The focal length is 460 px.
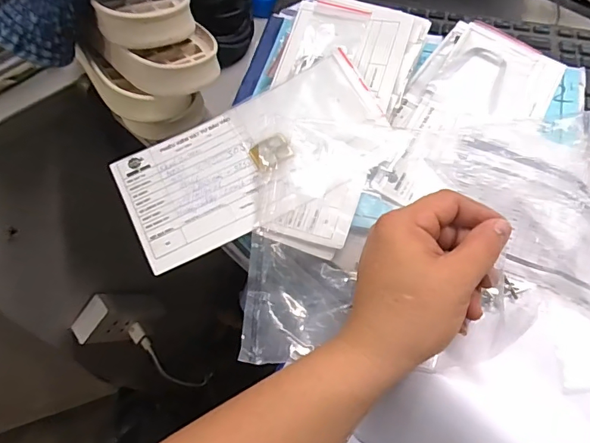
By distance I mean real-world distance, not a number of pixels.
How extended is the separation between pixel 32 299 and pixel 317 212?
0.440m

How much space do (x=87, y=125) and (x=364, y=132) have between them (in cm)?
31.1

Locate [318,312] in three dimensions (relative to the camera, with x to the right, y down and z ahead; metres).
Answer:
(0.018, 0.066, 0.333)

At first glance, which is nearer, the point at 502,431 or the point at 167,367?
the point at 502,431

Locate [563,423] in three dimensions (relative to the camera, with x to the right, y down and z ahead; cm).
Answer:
(16.8, 12.5, 27.4)

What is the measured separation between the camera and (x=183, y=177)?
373 mm

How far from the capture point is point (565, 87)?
1.303 ft

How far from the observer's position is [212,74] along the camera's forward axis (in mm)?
386

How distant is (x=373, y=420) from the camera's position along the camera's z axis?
0.327m

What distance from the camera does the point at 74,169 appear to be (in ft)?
1.762

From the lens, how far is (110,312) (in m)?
0.678

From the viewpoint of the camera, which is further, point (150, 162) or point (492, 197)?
point (150, 162)

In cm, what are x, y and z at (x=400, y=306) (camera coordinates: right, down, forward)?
(5.9, 4.7, 24.9)

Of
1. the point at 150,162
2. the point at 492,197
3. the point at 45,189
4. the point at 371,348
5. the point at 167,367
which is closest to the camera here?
the point at 371,348

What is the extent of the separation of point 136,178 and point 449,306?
0.843 feet

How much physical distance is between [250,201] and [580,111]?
0.986ft

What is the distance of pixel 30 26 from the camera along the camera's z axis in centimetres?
34.4

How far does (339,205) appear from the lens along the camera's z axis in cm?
34.9

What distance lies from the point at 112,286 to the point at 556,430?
0.600 metres

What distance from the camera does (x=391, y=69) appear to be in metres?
0.372

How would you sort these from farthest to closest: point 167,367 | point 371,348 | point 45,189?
point 167,367
point 45,189
point 371,348

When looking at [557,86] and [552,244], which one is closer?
[552,244]

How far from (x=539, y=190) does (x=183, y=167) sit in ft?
0.931
